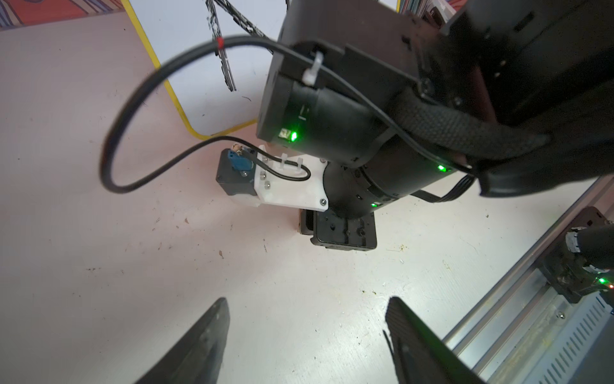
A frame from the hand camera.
> Which one is closer up, pixel (x=373, y=102) or pixel (x=221, y=249)?
A) pixel (x=221, y=249) B) pixel (x=373, y=102)
B)
> Tell me the distance from the viewpoint to pixel (x=417, y=110).
A) 5.7 centimetres B) 8.3 centimetres
B)
> For pixel (x=461, y=218) and pixel (x=262, y=241), how much farther from the camera is the first?
A) 6.5 centimetres B) 12.0 centimetres
A)
